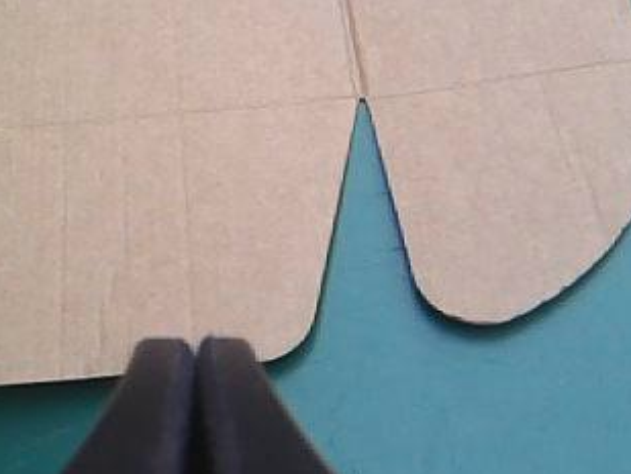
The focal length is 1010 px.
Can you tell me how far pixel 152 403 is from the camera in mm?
100

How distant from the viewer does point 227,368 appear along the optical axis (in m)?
0.111

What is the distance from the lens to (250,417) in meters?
0.099

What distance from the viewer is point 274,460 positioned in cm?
9.2

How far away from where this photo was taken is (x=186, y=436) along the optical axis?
0.320 feet

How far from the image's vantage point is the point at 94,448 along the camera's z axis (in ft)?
0.302

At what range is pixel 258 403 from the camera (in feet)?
0.336

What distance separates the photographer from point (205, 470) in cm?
9.5

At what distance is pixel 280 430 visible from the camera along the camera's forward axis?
9.8 cm
